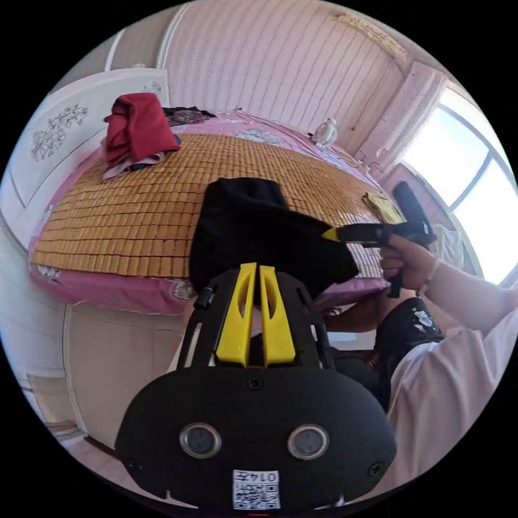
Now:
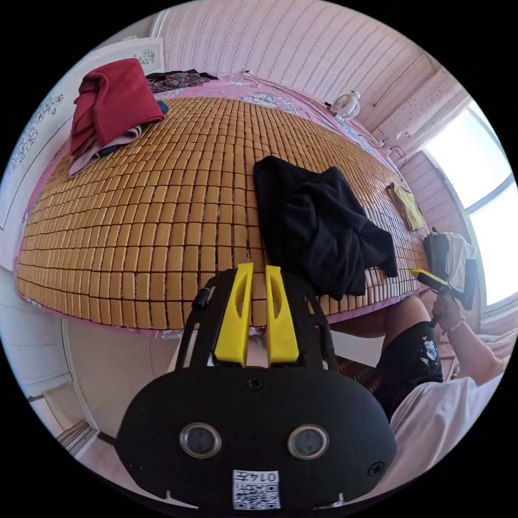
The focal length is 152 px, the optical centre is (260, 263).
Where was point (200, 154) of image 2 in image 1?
[209, 175]
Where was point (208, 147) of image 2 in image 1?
[214, 171]
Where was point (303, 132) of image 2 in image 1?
[285, 160]
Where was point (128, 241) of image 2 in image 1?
[158, 223]
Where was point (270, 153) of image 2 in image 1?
[258, 176]
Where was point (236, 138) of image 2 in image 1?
[233, 166]
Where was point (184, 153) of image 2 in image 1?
[197, 174]
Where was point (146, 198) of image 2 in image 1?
[172, 199]
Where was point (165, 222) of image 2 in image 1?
[187, 214]
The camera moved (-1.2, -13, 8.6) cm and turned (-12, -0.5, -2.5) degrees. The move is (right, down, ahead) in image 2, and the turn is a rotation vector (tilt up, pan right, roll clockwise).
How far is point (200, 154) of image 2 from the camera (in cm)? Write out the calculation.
Same point in image 1: (209, 175)
Lens distortion: too large to triangulate
Depth by eye ≈ 28.5 cm
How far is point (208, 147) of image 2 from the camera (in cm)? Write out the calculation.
Same point in image 1: (214, 171)
Lens distortion: too large to triangulate
Depth by eye ≈ 29.9 cm
